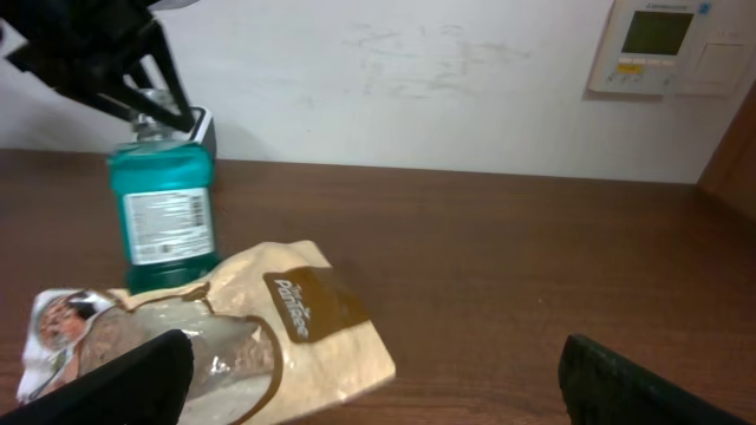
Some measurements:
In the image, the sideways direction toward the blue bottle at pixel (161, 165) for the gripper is left.
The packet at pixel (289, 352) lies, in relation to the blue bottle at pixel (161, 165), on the right side of it in the image.
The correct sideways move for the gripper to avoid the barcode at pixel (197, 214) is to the right.
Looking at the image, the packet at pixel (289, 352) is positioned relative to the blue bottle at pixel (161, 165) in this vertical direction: down.
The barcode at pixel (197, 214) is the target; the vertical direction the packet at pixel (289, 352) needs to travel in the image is up.
